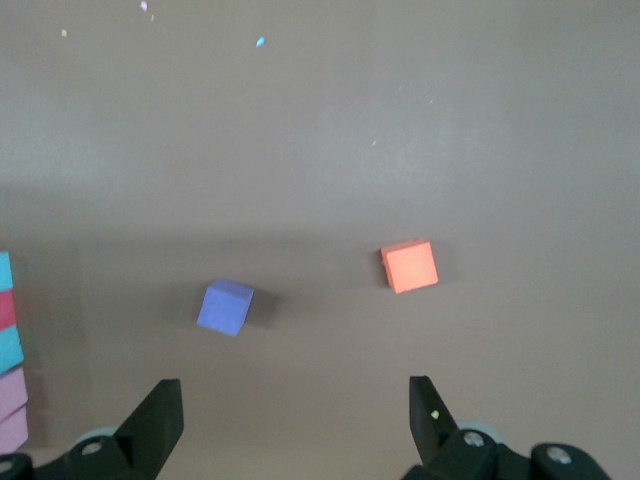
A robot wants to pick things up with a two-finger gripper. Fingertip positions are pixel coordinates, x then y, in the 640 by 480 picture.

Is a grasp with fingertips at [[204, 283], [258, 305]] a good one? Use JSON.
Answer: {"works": true}

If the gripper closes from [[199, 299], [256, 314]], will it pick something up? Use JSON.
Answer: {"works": true}

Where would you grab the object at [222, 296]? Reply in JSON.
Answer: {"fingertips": [[202, 297], [254, 313]]}

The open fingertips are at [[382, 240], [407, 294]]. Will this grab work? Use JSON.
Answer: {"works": true}

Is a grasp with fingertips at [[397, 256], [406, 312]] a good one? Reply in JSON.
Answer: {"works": false, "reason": "finger_hits_object"}

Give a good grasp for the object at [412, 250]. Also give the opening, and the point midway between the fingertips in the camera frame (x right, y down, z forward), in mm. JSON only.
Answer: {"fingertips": [[380, 271], [435, 256]], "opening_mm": 84, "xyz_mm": [126, 33, 570]}

